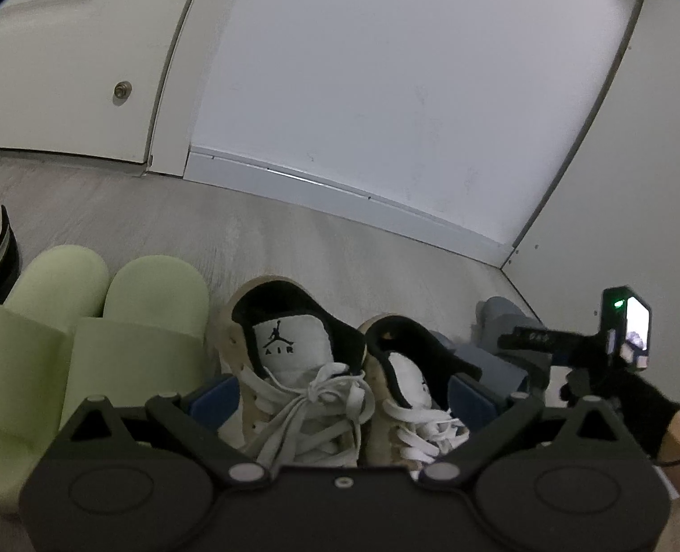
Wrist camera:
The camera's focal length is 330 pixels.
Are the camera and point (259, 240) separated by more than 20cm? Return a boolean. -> True
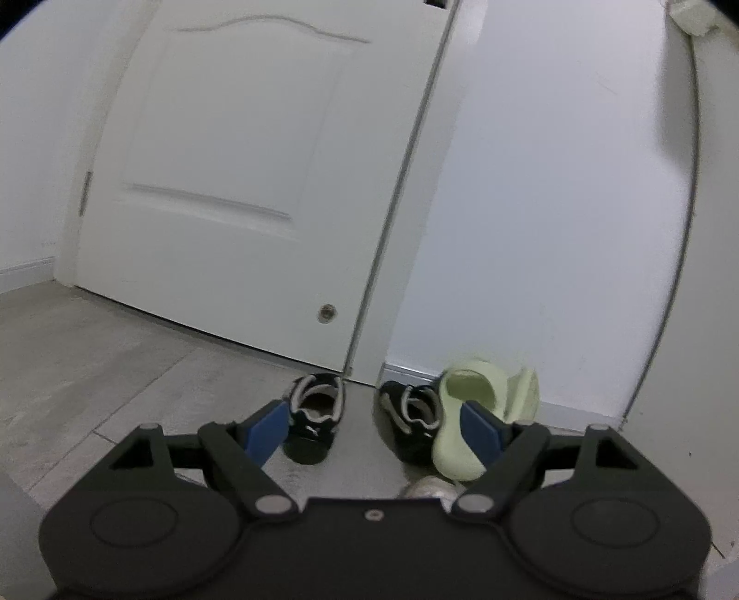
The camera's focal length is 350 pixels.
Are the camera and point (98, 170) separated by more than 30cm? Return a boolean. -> True
